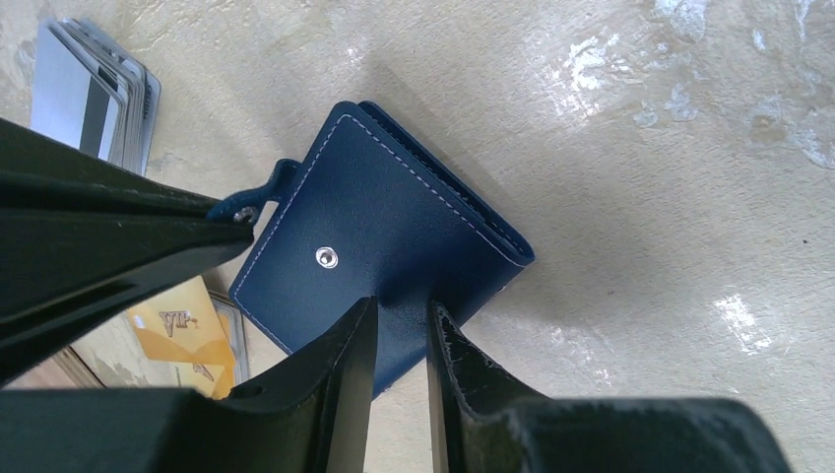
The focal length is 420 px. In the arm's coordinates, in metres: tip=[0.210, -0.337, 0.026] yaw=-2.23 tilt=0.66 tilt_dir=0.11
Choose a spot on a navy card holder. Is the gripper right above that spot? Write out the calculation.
Navy card holder: at (381, 231)
Where the gripper would land: (402, 308)
Error right in the picture ~ -0.007 m
Error up in the picture ~ 0.029 m
Picture right, in the arm's axes = (cos(yaw), sin(yaw)) = (cos(-2.23), sin(-2.23)) = (-0.612, -0.790)
Picture up, in the arm's axes = (-sin(yaw), cos(yaw)) = (0.790, -0.612)
Move = error right * picture right + error up * picture up = -0.007 * (-0.612, -0.790) + 0.029 * (0.790, -0.612) = (0.027, -0.012) m
Target = tip + move = (0.210, -0.337) + (0.027, -0.012) = (0.237, -0.349) m
Length of the move = sqrt(0.027**2 + (-0.012)**2) = 0.030 m
Lined up (within 0.02 m)? 0.030 >= 0.02, so no
